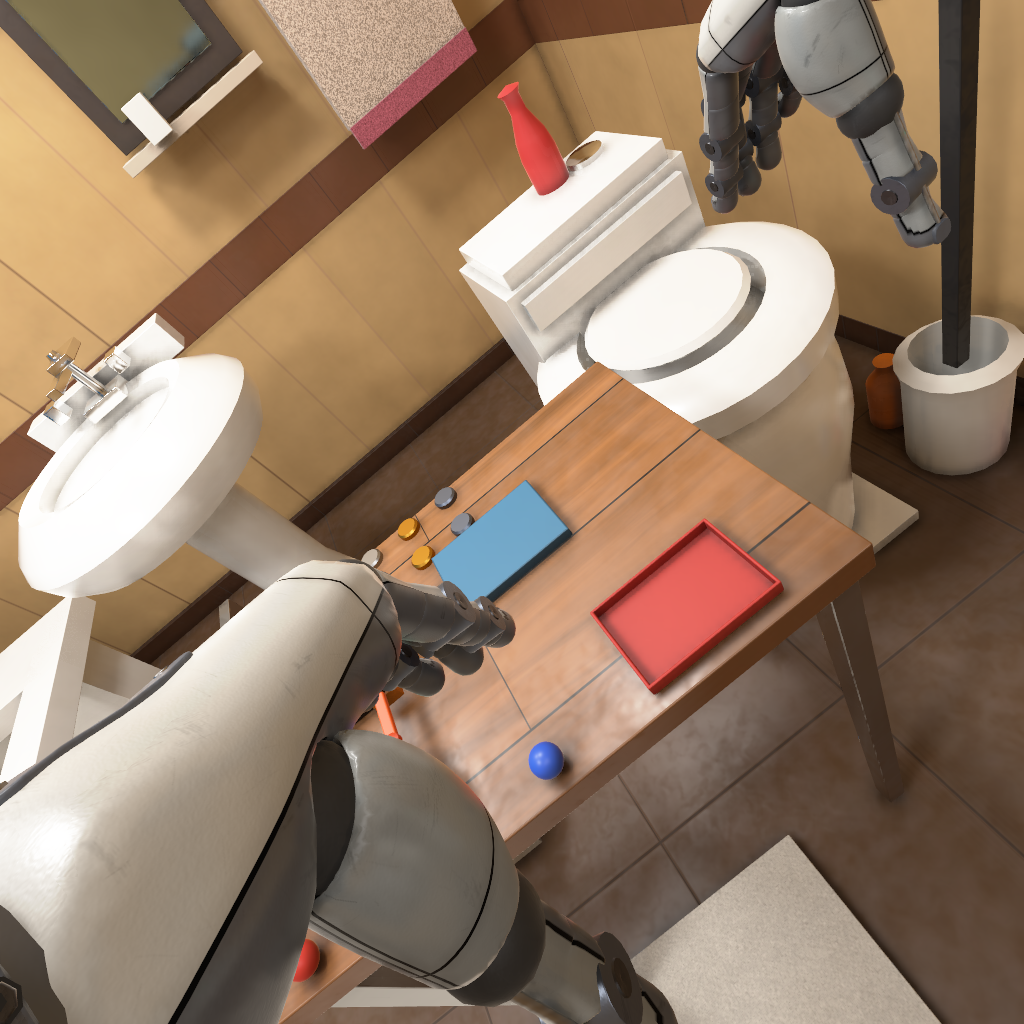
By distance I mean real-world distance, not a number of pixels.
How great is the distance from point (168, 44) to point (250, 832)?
1971 mm

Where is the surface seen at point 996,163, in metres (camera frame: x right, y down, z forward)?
(0.779, -0.560, 0.952)

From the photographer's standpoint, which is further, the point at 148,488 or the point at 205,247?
the point at 205,247

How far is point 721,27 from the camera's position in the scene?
0.784 feet

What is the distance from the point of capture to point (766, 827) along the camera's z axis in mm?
1056

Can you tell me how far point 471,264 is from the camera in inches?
44.29

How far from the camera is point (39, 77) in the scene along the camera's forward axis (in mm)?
1444

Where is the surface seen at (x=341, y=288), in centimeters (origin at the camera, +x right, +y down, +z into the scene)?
(-57.2, -75.0, 198.7)

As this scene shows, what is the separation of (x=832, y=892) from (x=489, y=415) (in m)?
1.705

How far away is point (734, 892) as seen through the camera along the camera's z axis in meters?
1.009

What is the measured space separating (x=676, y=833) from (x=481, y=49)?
2.147 m

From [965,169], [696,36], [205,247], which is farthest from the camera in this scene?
[205,247]

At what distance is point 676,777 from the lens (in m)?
1.178

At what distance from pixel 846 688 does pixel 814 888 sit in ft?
1.700

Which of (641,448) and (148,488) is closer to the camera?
(641,448)

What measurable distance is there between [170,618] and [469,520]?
2205 millimetres

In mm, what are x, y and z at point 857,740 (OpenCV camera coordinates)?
(619, 409, 1061)

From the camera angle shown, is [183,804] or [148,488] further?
[148,488]

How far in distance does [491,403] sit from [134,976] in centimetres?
224.5

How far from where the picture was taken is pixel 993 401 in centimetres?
108.0

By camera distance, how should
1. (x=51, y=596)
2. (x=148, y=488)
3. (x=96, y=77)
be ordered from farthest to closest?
(x=51, y=596) → (x=96, y=77) → (x=148, y=488)

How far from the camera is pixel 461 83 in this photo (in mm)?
1809

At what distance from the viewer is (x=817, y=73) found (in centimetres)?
21.7
